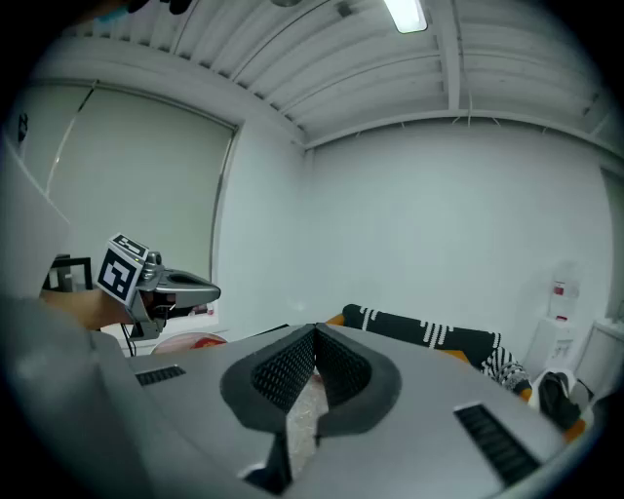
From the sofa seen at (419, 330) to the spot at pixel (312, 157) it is 240.6 cm.
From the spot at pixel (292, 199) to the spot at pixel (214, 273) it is 125.6 cm.
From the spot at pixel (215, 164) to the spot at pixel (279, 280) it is 148.6 cm.
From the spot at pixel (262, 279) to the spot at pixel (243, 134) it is 159.6 cm.
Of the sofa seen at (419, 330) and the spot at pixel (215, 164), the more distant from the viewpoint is the spot at pixel (215, 164).
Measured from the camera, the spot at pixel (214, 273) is 122.4 cm away.
